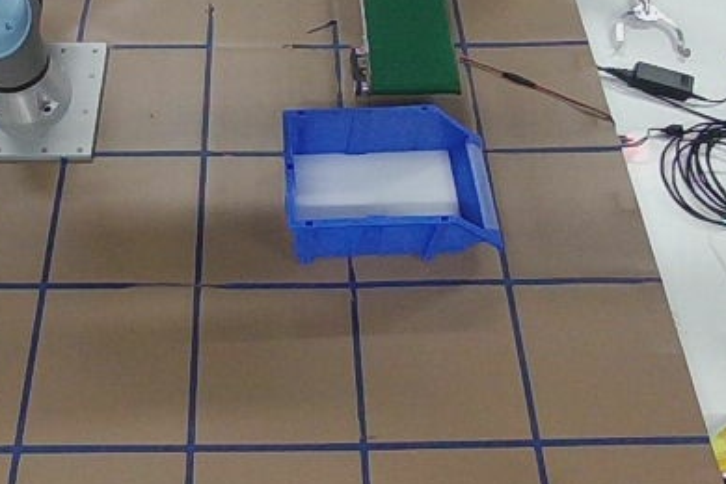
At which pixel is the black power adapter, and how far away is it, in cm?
(674, 82), 131.7 cm
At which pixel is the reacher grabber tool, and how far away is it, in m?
(643, 10), 1.420 m
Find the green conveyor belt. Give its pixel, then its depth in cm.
(406, 19), 123.6 cm
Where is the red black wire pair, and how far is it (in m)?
(514, 79), 1.255 m
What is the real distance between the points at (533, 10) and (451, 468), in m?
0.873
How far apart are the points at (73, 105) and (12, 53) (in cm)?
18.0
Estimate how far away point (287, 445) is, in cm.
94.7
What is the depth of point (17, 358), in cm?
100.7
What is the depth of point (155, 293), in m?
1.057
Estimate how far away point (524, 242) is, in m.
1.091
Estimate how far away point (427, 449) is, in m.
0.941
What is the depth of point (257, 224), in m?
1.114
